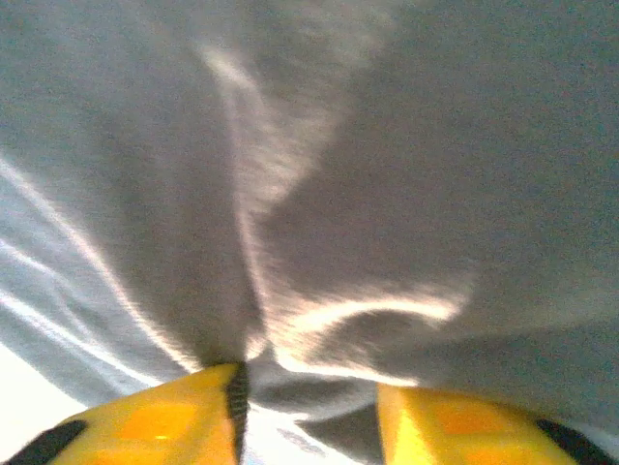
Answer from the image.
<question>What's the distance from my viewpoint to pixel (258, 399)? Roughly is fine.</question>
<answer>98 mm</answer>
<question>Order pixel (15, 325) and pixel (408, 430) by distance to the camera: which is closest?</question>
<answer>pixel (408, 430)</answer>
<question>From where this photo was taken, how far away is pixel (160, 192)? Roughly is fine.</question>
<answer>80 mm</answer>
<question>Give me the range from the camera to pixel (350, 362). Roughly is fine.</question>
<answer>77 mm</answer>
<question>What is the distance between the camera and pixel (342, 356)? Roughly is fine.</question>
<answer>76 mm</answer>
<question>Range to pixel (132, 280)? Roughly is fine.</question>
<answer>92 mm</answer>
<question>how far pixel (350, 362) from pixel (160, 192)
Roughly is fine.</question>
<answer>53 mm</answer>
